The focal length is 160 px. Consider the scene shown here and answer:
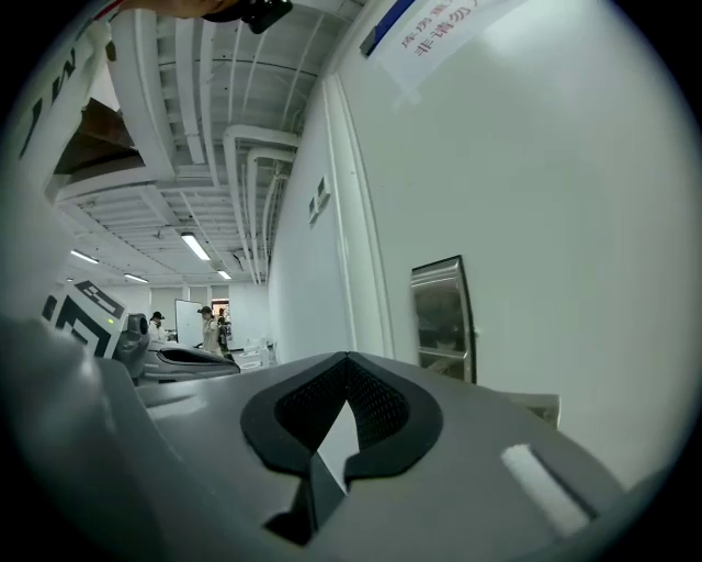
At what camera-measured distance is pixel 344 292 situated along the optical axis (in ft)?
1.095

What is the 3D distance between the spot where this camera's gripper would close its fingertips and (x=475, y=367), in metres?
0.140

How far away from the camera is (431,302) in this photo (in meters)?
0.176

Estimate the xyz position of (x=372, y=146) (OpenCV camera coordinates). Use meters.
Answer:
(0.039, -0.248, 0.265)

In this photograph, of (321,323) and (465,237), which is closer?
(465,237)

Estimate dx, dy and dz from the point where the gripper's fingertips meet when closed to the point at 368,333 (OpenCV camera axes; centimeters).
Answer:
(3.6, 4.7, 18.3)

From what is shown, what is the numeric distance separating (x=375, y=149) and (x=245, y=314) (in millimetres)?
3331

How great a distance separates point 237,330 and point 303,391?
3.396 m

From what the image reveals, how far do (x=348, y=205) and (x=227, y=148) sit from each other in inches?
45.60

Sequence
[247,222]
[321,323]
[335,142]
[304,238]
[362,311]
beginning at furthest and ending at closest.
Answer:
[247,222], [304,238], [321,323], [335,142], [362,311]

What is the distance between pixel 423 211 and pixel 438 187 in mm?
34

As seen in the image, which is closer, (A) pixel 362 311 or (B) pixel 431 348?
(B) pixel 431 348

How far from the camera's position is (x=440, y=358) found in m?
0.161

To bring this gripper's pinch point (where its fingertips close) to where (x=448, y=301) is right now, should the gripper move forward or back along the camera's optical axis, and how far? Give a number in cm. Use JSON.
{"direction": "forward", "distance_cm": 5.1}

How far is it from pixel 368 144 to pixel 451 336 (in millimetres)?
355

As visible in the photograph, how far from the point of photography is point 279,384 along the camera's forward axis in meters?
0.061

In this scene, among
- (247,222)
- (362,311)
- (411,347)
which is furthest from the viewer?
(247,222)

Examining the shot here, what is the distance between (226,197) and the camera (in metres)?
1.453

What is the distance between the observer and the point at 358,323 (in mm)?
305

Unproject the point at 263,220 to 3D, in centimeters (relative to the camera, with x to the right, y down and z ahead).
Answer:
(-96.8, -63.3, 165.0)

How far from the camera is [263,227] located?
180.6cm

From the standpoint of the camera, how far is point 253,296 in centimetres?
290.2

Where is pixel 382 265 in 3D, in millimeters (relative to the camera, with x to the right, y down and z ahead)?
(50, -20, 266)

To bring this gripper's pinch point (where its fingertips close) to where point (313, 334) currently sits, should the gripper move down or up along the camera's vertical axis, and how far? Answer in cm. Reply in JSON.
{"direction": "down", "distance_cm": 17.1}

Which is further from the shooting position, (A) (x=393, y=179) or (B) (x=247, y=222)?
(B) (x=247, y=222)

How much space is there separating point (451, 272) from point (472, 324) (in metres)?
0.056

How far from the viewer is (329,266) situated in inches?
17.98
